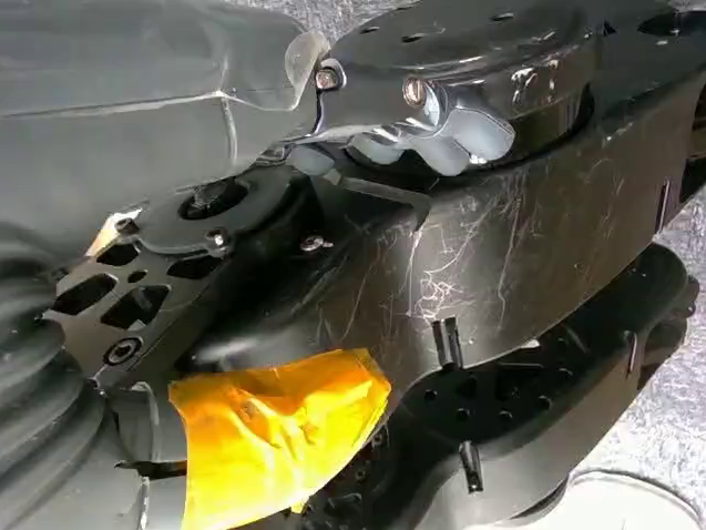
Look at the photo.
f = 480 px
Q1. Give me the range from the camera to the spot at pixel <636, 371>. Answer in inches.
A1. The depth is 12.8 inches.

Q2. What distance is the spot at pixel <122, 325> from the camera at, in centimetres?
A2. It's 14.5 centimetres away.

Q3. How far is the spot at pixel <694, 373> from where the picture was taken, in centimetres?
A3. Maybe 75.3 centimetres.

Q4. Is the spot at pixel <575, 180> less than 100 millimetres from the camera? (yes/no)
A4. no

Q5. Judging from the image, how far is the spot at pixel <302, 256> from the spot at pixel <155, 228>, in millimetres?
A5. Roughly 56 millimetres.

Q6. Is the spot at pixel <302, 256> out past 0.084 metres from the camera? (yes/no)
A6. yes

